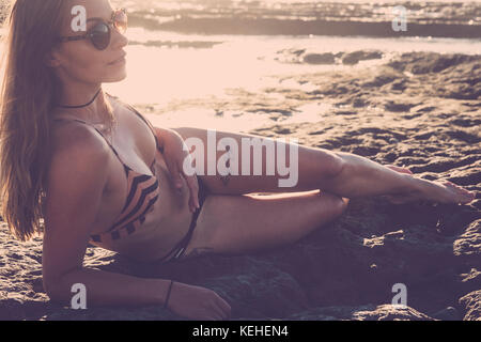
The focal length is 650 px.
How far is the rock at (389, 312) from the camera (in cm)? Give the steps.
Edges: (351, 318), (437, 318)
Actual size ≈ 30.7 cm
Apparent size = 437 - 351 = 86 px
Distance from the camera = focal length · actual size / apparent size = 650 · 30.7 / 86 = 232.0 cm
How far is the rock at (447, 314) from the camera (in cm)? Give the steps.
Edges: (432, 313), (462, 313)
Actual size ≈ 11.5 cm
Apparent size = 462 - 432 = 30 px
Distance from the camera = focal length · actual size / apparent size = 650 · 11.5 / 30 = 249.2 cm
